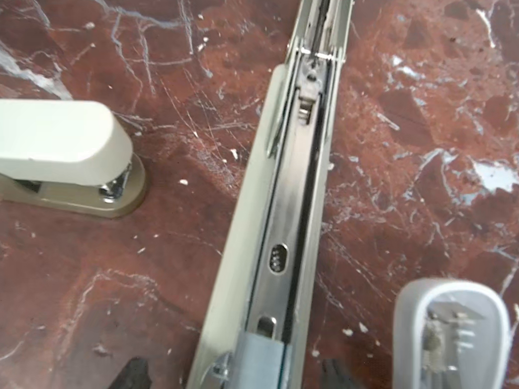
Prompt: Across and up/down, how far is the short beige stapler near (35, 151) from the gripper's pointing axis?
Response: The gripper should go 61 millimetres to the left and 48 millimetres up.

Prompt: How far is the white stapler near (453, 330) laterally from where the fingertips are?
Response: Roughly 64 millimetres to the right.

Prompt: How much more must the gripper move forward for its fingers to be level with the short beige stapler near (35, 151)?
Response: It's 39 millimetres.

